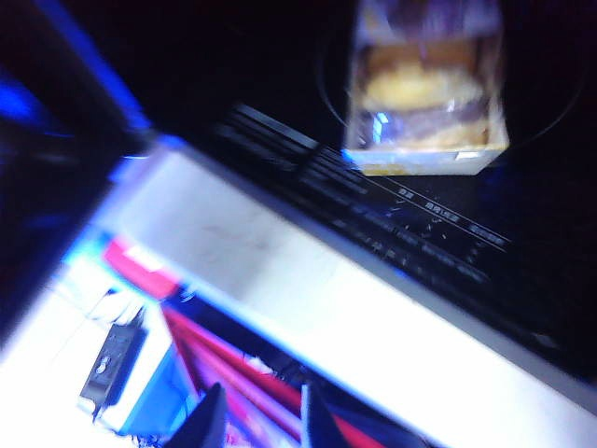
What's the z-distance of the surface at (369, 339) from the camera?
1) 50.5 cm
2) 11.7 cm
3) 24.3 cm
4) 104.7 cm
3)
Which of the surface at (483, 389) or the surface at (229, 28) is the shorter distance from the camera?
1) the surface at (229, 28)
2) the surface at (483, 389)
2)
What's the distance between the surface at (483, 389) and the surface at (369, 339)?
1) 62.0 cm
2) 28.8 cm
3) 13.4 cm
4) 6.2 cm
4)
